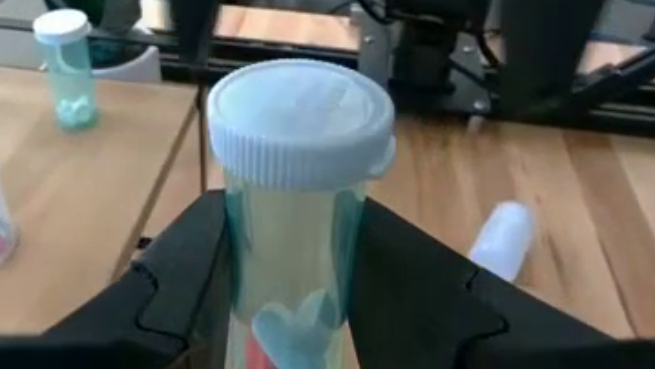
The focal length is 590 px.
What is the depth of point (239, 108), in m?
0.089
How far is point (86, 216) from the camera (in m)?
0.272
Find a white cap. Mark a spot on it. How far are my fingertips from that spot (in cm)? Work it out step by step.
Where the fingertips would meet: at (295, 222), depth ≈ 11.0 cm
White cap: at (300, 114), depth ≈ 8.8 cm
Forward = object depth − fingertip depth = 8.8 − 11.0 = -2.2 cm
Right of the fingertips ≈ -0.1 cm
Down from the fingertips ≈ -2.0 cm
Distance = √(forward² + right² + down²) = √((-2.2)² + (-0.1)² + (-2.0)²) = 3.0 cm
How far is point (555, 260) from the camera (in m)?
0.438
